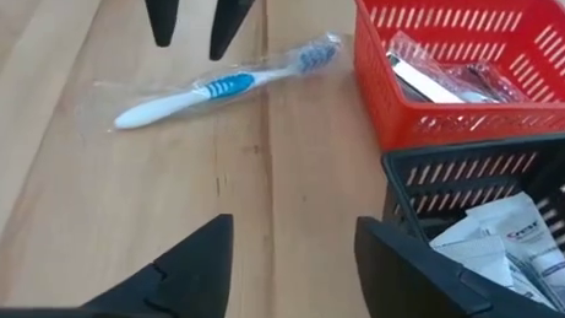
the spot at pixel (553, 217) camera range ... 219 millimetres
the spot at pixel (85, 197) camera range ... 211 millimetres
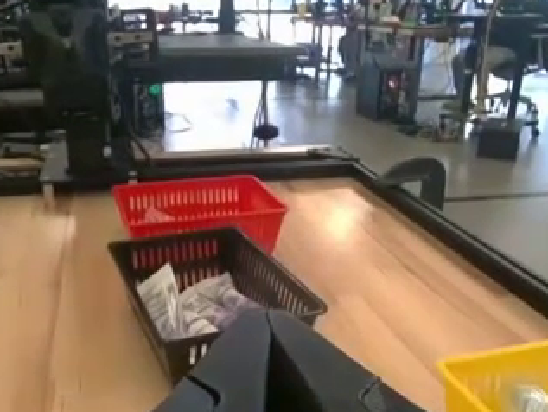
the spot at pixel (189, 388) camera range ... 70 millimetres
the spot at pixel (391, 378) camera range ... 383 millimetres
